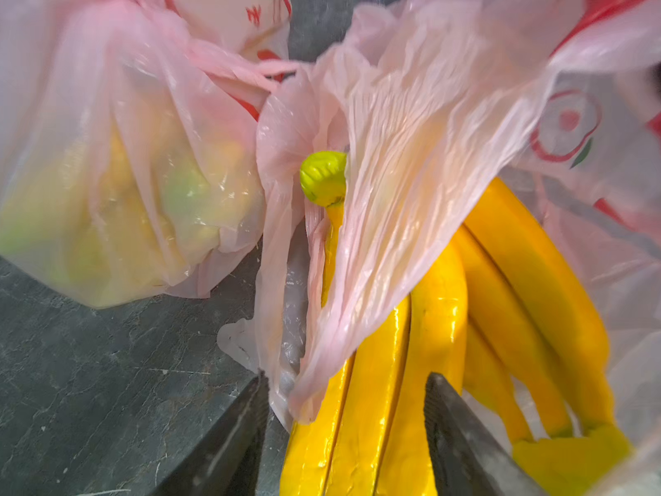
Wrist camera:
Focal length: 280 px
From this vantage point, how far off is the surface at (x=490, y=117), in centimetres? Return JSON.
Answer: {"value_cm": 7.8}
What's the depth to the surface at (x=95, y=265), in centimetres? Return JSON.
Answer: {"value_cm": 17.4}
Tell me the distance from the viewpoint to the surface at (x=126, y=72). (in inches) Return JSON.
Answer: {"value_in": 5.1}
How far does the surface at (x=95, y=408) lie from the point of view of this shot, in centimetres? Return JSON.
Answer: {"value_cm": 23.0}
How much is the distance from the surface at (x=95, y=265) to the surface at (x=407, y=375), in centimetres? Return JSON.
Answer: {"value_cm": 18.6}
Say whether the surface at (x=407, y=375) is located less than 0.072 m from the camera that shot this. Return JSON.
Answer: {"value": false}
